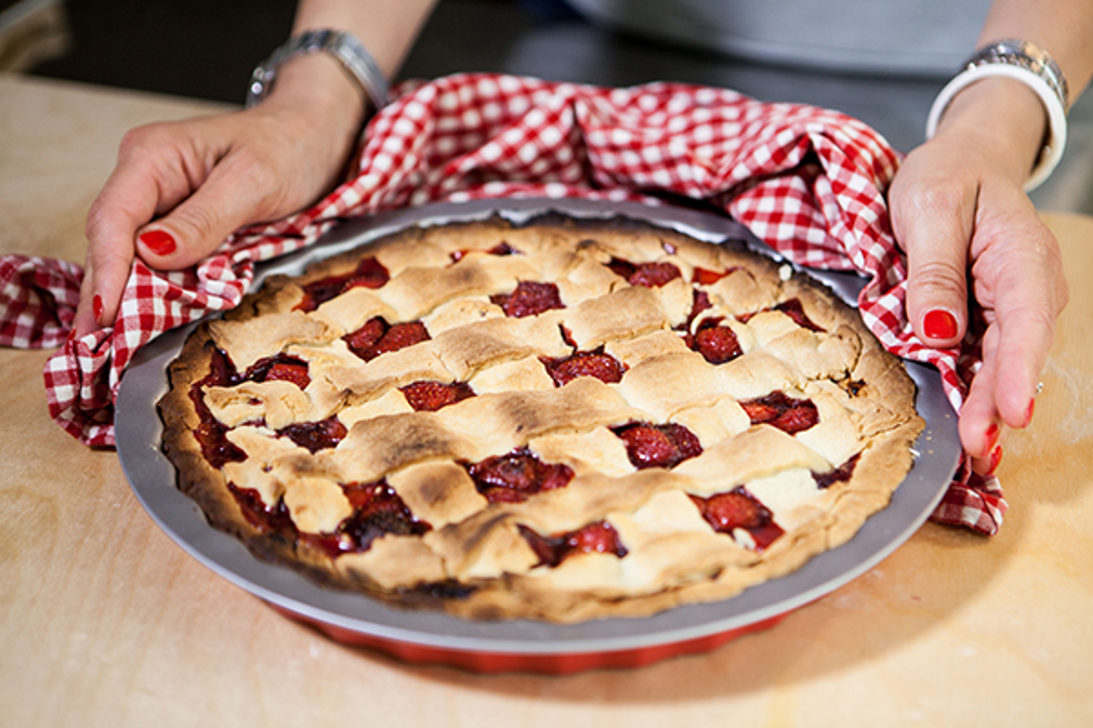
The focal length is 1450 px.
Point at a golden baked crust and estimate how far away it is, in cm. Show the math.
Position in the image: (541, 406)
Edges: (164, 417), (919, 423)
Span in pixels = √((919 − 164)² + (423 − 417)²) = 755 px
Actual span ≈ 27.6 cm
Distance = focal length × actual span ÷ span in pixels = 1450 × 27.6 ÷ 755 = 53.0 cm
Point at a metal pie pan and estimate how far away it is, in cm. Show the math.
Position in the image: (516, 636)
Edges: (130, 475), (924, 519)
Span in pixels = √((924 − 130)² + (519 − 475)²) = 795 px
Actual span ≈ 25.3 cm
Distance = focal length × actual span ÷ span in pixels = 1450 × 25.3 ÷ 795 = 46.1 cm
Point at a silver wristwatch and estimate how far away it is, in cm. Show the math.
Position in the image: (336, 50)
Edges: (255, 68), (376, 64)
Span in pixels = √((376 − 255)² + (68 − 64)²) = 121 px
Actual span ≈ 5.8 cm
Distance = focal length × actual span ÷ span in pixels = 1450 × 5.8 ÷ 121 = 69.5 cm
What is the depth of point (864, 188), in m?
0.598
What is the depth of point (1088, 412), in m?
0.578
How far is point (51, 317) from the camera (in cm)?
62.7
